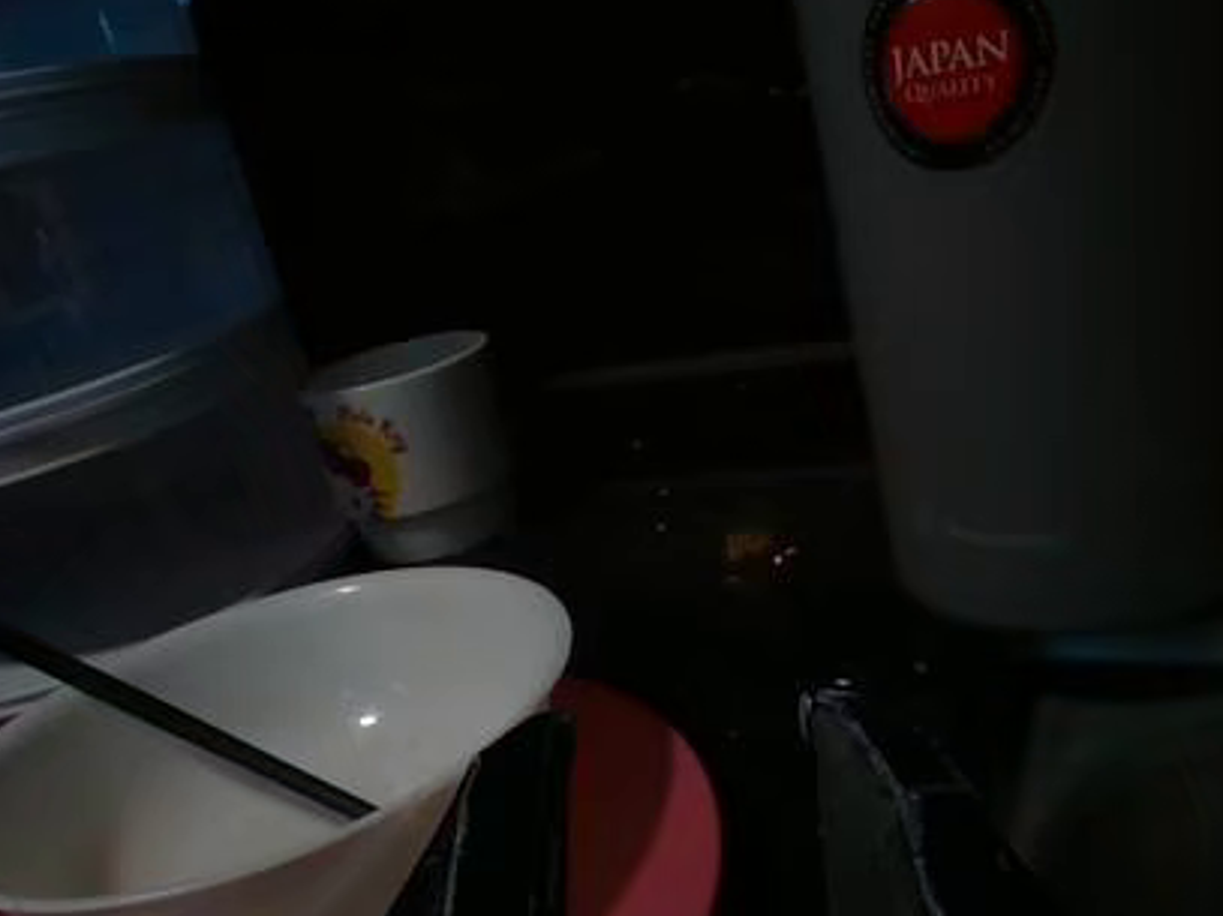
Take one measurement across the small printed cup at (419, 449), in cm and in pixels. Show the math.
True size ≈ 7.1 cm
Opposite edges: (334, 471), (500, 429)
Apparent size = sqrt((500 - 334)^2 + (471 - 429)^2) = 171 px
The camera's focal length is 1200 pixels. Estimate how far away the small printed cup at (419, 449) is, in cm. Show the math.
Distance from the camera = focal length * true size / apparent size = 1200 * 7.1 / 171 = 49.8 cm
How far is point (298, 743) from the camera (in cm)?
33.8
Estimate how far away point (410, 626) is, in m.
0.35
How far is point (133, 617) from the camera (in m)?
0.48
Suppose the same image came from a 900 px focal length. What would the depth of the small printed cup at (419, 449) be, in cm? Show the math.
Distance from the camera = focal length * true size / apparent size = 900 * 7.1 / 171 = 37.4 cm
